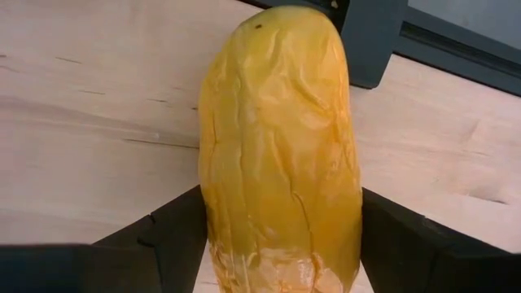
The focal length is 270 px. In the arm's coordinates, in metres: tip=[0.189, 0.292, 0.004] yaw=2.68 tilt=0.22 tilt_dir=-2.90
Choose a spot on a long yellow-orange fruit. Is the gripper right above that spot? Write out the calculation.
Long yellow-orange fruit: pixel (279, 174)
Spot straight below the gripper: (283, 193)
Offset right in the picture ~ -0.010 m
Offset up in the picture ~ 0.017 m
Picture right, in the arm's axes = (cos(yaw), sin(yaw)) = (cos(2.68), sin(2.68)) = (-0.895, 0.445)
Picture up, in the arm's axes = (-sin(yaw), cos(yaw)) = (-0.445, -0.895)
Move = offset right * picture right + offset up * picture up = -0.010 * (-0.895, 0.445) + 0.017 * (-0.445, -0.895) = (0.001, -0.020) m
New position = tip + move = (0.189, 0.292) + (0.001, -0.020) = (0.190, 0.272) m
Distance to move = sqrt(0.001**2 + (-0.020)**2) = 0.02002 m
Lined up (within 0.02 m)? 0.02002 >= 0.02, so no
